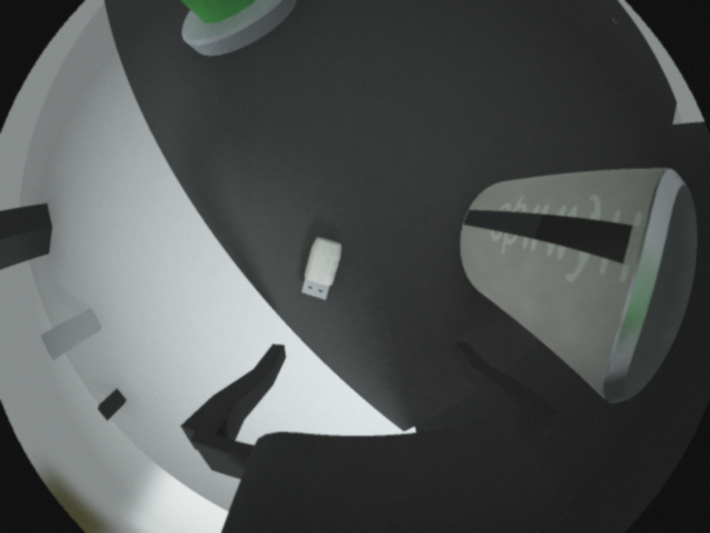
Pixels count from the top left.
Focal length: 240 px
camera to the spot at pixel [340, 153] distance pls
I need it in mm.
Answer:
118 mm
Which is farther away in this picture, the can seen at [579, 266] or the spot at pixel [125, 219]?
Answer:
the spot at pixel [125, 219]
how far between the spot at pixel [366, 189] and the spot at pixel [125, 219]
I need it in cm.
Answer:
149.3 cm
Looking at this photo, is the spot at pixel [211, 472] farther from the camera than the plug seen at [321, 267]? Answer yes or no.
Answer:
yes
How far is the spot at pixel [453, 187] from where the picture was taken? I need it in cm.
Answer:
12.0 cm
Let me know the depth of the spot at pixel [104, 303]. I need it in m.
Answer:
0.996 m
